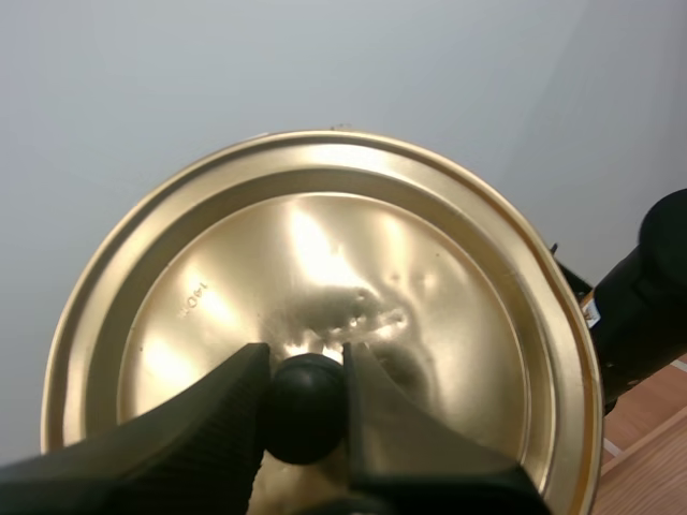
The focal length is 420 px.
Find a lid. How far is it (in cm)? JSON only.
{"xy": [298, 241], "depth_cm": 14.6}
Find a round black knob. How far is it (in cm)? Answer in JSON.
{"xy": [302, 412], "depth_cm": 11.3}
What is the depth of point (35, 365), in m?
0.392
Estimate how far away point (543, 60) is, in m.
0.482
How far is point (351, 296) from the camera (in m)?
0.143
